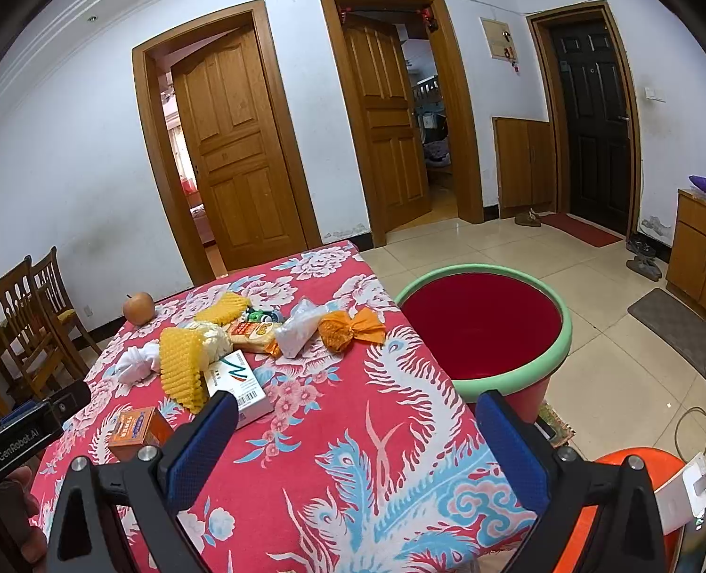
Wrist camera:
Depth check: is the red bin at (484,327) in front of the spot at pixel (275,165) from the camera's point of view?
Answer: yep
Say which is nearer to the lens: the spot at pixel (158,291) or the spot at pixel (603,324).
Answer: the spot at pixel (603,324)
What distance separates the spot at pixel (163,283) from the camera?
Answer: approximately 71.2 inches
Tell me if the spot at pixel (484,405) is farther away than the spot at pixel (477,318).
Answer: nope
Can you tell if the spot at pixel (438,358) is more than 30 inches away from the camera?
Answer: nope
How far is the spot at pixel (603,324) from the red bin at (484,327)?
Answer: approximately 38.2 inches
